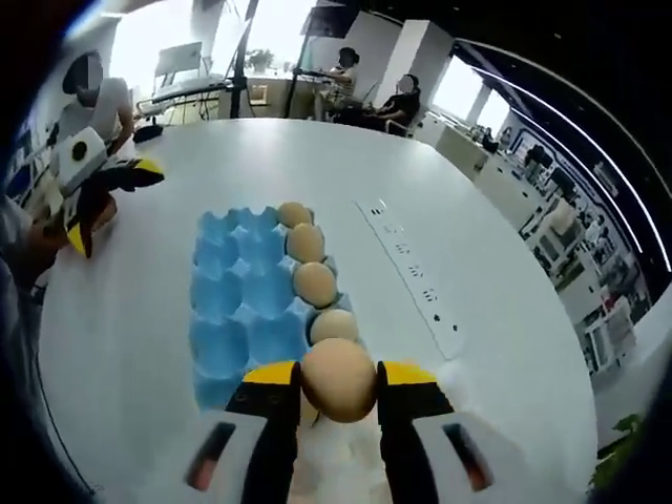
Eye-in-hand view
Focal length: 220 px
Q: Between the surface at <364, 193> and the surface at <479, 125>, what's closest to the camera? Reply in plain English.
A: That's the surface at <364, 193>.
Q: Depth comparison between the surface at <420, 393> and the surface at <198, 127>: which is farther? Reply in plain English.
A: the surface at <198, 127>
Q: Camera distance of the surface at <366, 407>? Reply in plain English.
A: I'd say 8.6 centimetres.
Q: Give the depth of the surface at <213, 219> relative to the camera. Reply in plain English.
A: 23.5 centimetres from the camera.
Q: Can you tell how far the surface at <397, 351> is from the camera? Reply in plain English.
A: Its depth is about 22.3 centimetres.
Q: Q: distance between the surface at <479, 125> and the surface at <198, 127>? Reply in plain English.
A: I get 615.5 centimetres.
Q: How much distance lies between the surface at <213, 219> and the surface at <366, 407>, point to point? Reply in plain English.
A: Around 25.2 centimetres.
